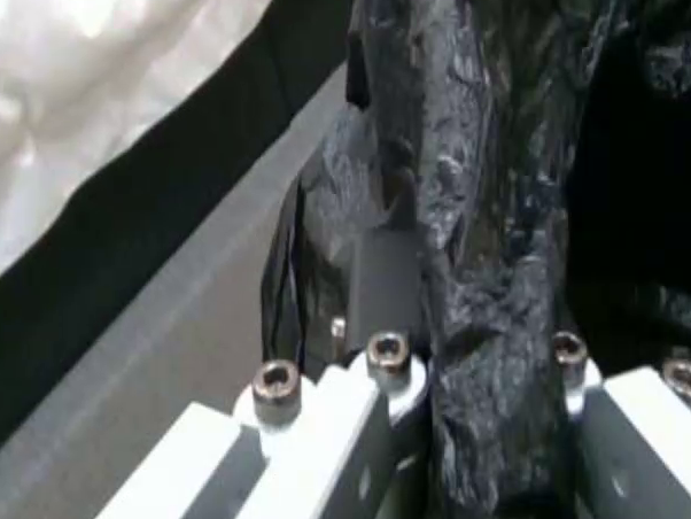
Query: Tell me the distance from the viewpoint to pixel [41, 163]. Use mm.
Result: ~338 mm
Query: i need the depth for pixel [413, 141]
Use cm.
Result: ~11.5 cm
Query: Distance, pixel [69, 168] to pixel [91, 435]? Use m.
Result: ~0.136 m
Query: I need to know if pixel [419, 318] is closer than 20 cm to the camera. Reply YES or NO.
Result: YES
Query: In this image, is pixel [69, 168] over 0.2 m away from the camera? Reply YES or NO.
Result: YES
